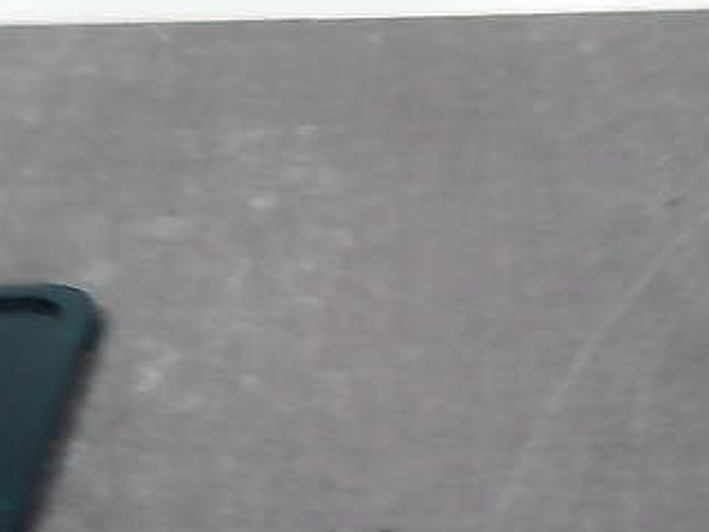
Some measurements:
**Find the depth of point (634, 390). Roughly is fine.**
34 cm

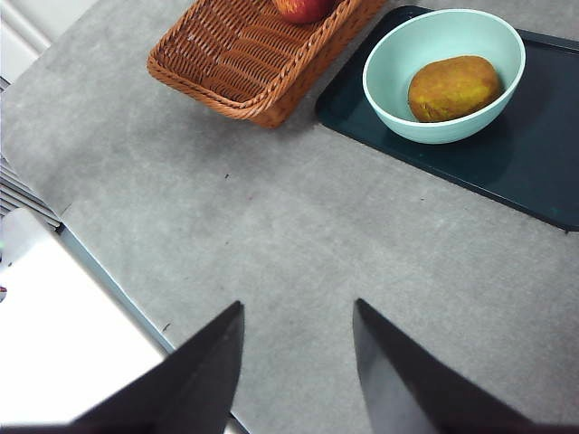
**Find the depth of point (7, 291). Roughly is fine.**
45 cm

